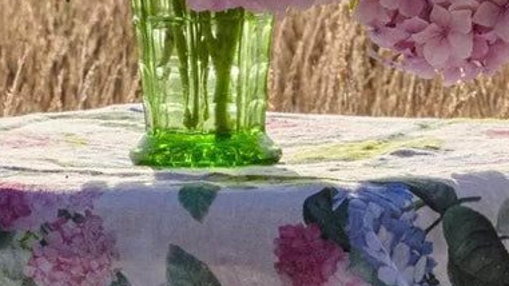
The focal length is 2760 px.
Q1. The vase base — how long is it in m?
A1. Roughly 0.08 m

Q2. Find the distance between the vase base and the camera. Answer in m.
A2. Roughly 1.48 m

